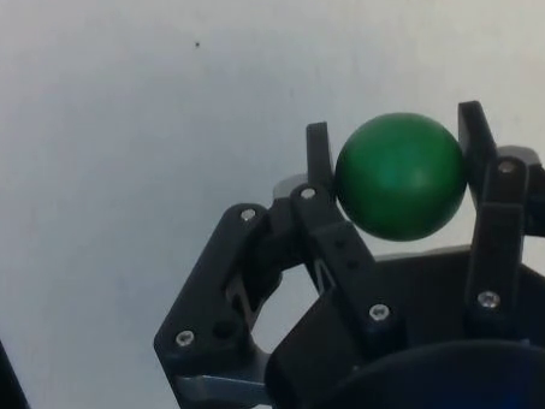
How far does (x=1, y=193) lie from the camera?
47.1 cm

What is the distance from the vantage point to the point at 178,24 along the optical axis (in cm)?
39.9

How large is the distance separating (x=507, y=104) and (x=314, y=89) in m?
0.107

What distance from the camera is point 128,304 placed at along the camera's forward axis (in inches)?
20.30

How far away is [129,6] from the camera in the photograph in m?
0.396

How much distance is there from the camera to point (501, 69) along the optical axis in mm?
394

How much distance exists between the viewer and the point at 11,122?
442 mm

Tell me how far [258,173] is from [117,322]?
0.545ft

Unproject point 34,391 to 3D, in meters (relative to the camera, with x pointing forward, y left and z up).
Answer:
(0.576, 0.185, -0.146)

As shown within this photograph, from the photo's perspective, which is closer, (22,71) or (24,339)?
(22,71)

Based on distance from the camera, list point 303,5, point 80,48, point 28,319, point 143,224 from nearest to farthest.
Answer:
1. point 303,5
2. point 80,48
3. point 143,224
4. point 28,319

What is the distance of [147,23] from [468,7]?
6.60 inches

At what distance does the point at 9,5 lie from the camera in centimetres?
40.3

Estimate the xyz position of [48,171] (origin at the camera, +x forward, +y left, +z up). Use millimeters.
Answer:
(459, 136, 20)

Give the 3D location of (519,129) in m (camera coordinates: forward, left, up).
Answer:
(0.412, -0.139, 0.042)

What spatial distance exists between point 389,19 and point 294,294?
197 millimetres

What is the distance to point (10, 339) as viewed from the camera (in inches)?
21.46

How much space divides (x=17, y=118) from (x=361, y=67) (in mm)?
201

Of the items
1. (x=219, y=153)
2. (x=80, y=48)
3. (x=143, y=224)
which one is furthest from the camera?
(x=143, y=224)

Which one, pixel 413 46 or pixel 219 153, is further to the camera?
pixel 219 153

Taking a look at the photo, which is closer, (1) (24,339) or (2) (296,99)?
(2) (296,99)

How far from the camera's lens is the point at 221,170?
1.463ft

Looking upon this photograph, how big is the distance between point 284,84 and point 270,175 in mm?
59
